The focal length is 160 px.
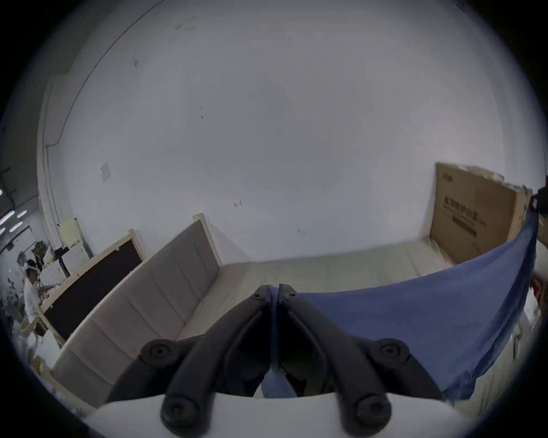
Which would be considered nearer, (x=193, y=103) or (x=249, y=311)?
(x=249, y=311)

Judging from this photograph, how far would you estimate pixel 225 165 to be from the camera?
0.836 meters

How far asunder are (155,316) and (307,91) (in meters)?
1.225

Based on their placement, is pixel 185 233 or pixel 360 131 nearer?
pixel 360 131

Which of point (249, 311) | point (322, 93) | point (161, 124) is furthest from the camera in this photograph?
point (161, 124)

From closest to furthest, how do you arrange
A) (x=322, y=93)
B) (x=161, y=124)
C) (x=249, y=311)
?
(x=249, y=311) → (x=322, y=93) → (x=161, y=124)

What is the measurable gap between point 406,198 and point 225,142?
3.550ft

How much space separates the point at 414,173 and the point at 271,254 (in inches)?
40.08

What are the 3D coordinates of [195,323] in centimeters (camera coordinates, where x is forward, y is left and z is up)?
(62.1, 37.8, -50.1)

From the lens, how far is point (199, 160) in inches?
33.16

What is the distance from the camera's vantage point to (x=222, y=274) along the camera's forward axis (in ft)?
3.192

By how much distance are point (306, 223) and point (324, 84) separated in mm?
760

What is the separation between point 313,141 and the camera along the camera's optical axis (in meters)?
0.727

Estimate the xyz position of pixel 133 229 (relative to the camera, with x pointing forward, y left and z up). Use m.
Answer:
(1.160, 1.330, -0.091)

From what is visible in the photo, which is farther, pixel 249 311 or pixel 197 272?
pixel 197 272

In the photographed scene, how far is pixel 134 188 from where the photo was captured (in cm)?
98.3

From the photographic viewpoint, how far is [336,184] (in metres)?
0.793

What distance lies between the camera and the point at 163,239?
1129 millimetres

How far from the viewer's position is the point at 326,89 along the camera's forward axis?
60.5 cm

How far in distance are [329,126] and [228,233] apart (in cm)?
84.7

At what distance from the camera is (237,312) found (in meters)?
0.076

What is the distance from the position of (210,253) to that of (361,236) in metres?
0.943

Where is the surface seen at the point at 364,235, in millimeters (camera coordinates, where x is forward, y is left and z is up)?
(878, -545, -97)
